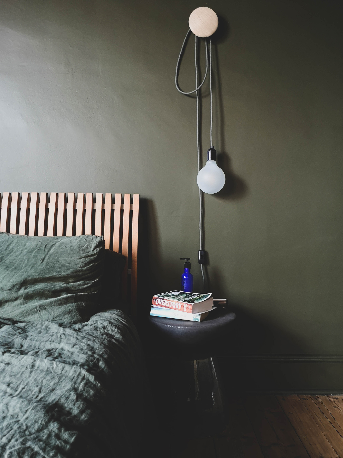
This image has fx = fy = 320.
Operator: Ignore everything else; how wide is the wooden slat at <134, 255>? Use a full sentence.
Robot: In reality, the wooden slat at <134, 255> is 0.02 m wide.
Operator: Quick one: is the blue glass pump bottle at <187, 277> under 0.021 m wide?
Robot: No
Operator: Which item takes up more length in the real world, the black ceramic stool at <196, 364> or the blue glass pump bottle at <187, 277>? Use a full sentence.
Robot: The bigger of the two, the black ceramic stool at <196, 364> or the blue glass pump bottle at <187, 277>, is the black ceramic stool.
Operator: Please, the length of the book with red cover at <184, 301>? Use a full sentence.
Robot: The longest measurement of the book with red cover at <184, 301> is around 0.20 m.
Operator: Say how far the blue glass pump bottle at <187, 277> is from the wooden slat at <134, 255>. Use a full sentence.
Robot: A straight line from the blue glass pump bottle at <187, 277> to the wooden slat at <134, 255> would be 0.23 m long.
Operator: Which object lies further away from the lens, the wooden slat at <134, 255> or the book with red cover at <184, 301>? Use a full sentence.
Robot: Of the wooden slat at <134, 255> and the book with red cover at <184, 301>, the more distant from the viewpoint is the wooden slat.
